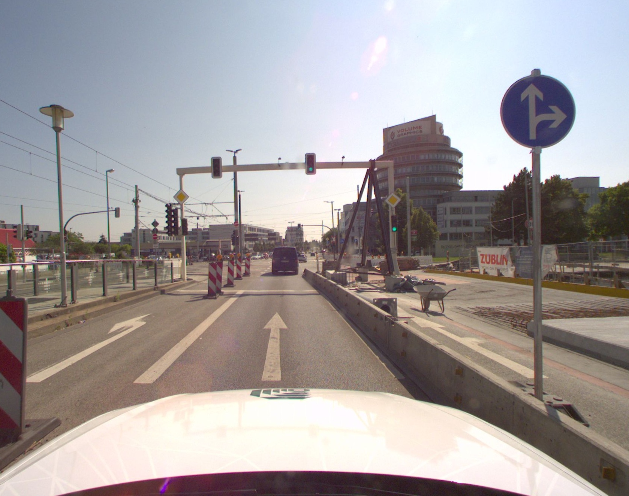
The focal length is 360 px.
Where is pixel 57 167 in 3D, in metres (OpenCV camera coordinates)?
(-5.81, -1.78, 7.59)

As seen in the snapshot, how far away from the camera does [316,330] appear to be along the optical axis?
7.08 metres

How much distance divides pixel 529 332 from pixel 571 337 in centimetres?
102

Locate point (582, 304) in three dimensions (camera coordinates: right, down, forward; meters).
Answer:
(6.91, 1.48, 10.36)

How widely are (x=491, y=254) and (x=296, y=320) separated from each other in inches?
706

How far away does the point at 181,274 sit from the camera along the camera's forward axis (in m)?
18.4

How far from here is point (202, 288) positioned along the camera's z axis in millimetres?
15232

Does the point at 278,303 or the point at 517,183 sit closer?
the point at 278,303

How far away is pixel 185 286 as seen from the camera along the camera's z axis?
52.2ft

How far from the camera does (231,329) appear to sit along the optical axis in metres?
7.02

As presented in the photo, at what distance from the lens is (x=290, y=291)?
14.3 meters

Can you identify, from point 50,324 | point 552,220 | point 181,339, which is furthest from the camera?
point 552,220

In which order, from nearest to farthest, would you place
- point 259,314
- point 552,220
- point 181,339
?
1. point 181,339
2. point 259,314
3. point 552,220

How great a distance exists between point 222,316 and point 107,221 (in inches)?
1647

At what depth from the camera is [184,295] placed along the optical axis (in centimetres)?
1293

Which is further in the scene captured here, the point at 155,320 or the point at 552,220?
the point at 552,220

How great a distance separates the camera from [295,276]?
2366cm

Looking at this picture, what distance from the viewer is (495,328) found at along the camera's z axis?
7.81m

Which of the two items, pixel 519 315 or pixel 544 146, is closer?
pixel 544 146

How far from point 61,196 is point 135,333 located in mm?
3818

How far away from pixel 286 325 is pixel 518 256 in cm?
1700

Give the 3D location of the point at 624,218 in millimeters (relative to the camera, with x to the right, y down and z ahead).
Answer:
(57852, -5470, 75944)

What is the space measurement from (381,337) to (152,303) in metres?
7.74
